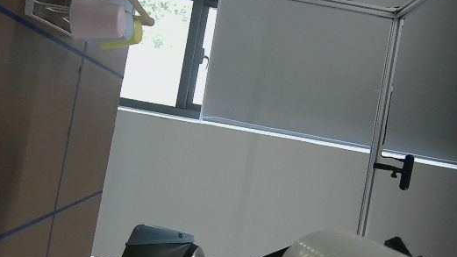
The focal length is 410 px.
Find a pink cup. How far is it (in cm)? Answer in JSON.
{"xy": [96, 19], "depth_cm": 71.5}
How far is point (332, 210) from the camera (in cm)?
254.8
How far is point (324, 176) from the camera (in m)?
2.539
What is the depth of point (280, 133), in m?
2.608
